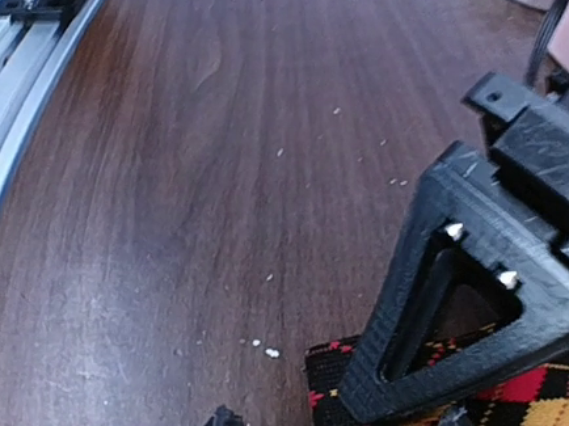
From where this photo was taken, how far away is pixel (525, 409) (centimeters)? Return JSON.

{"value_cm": 14.8}

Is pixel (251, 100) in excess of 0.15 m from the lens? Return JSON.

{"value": true}

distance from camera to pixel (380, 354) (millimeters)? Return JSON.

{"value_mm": 126}

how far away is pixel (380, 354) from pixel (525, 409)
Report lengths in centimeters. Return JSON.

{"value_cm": 7.9}

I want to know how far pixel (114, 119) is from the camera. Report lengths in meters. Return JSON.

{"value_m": 0.221}

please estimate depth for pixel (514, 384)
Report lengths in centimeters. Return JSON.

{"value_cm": 15.4}

